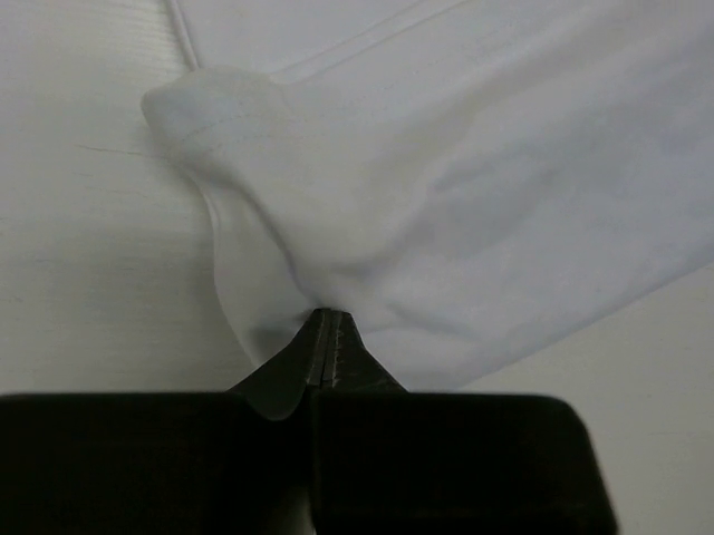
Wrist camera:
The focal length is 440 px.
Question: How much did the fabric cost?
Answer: The photo can't show what it cost.

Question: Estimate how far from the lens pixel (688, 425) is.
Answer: 27.4cm.

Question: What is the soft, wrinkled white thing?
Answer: It is a piece of white fabric with a stitched seam.

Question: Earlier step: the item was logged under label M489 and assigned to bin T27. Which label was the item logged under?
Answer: M489

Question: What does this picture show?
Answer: A dark gripper with its tips touching a piece of white fabric that lies on a pale, light-coloured surface.

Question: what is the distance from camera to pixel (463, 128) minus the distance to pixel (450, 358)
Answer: -2.9cm.

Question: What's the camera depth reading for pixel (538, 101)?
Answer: 18.1cm.

